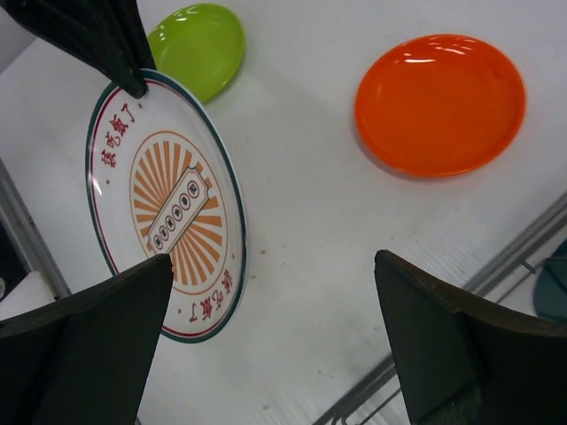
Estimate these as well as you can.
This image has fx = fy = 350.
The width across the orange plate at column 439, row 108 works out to 5.8 inches.
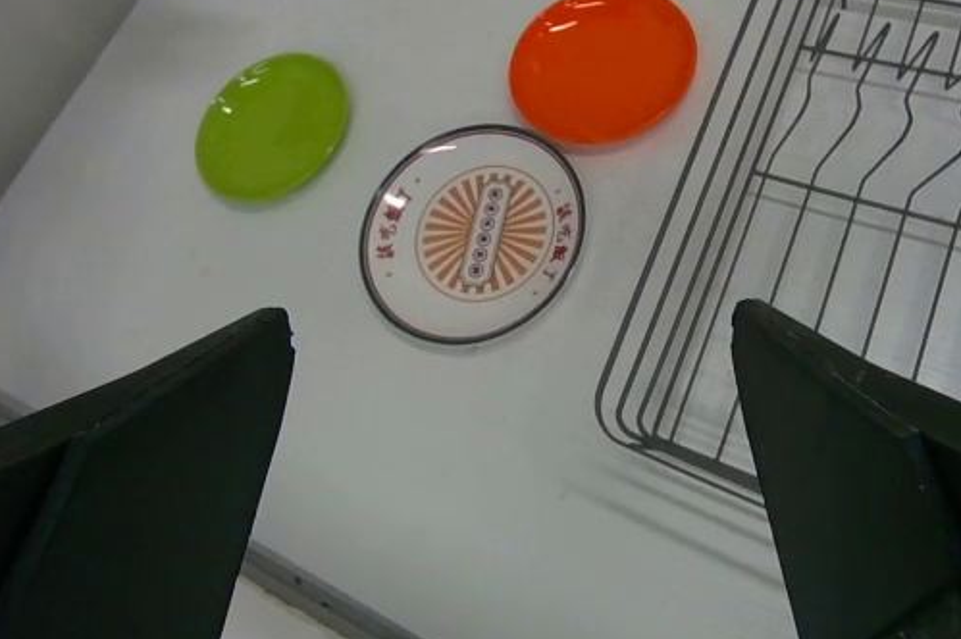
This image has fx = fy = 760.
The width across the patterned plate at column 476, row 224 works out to 7.1 inches.
